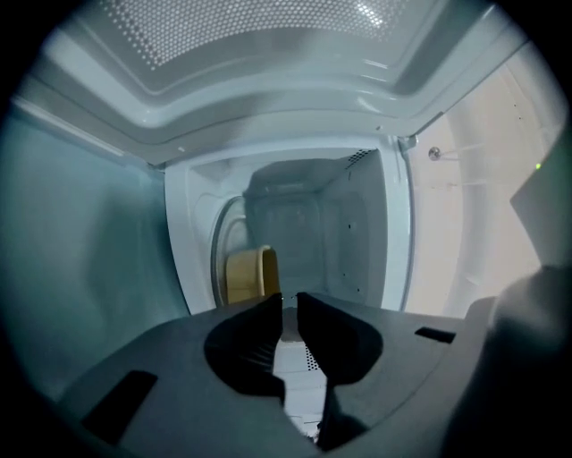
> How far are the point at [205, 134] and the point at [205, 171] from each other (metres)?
Estimated: 0.049 m.
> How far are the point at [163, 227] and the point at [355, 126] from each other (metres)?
Estimated: 0.201 m.
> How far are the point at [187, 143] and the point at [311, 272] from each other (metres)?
Estimated: 0.380 m.
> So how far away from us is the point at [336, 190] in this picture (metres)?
Estimated at 0.231 m.
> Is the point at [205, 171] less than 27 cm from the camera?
Yes
